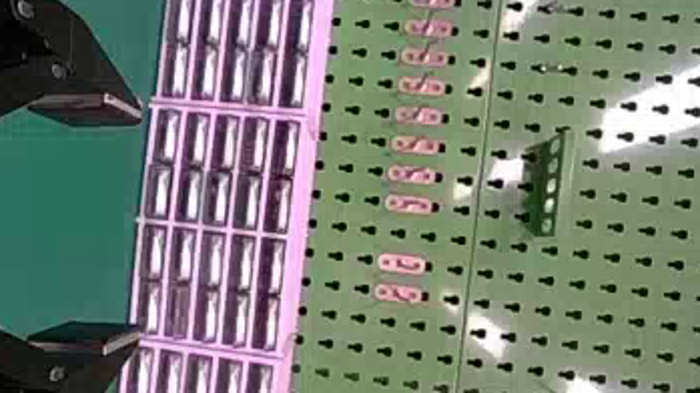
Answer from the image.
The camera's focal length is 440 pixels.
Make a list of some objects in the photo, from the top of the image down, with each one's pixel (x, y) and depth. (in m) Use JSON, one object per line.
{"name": "metallic rectangular piece", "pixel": [175, 71], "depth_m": 0.596}
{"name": "metallic rectangular piece", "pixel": [169, 123], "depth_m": 0.597}
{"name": "green terminal block", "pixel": [544, 165], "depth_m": 0.688}
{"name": "metallic rectangular piece", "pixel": [159, 179], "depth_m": 0.593}
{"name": "metallic rectangular piece", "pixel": [191, 181], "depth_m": 0.592}
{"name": "metallic rectangular piece", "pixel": [155, 237], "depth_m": 0.596}
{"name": "metallic rectangular piece", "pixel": [183, 245], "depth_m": 0.593}

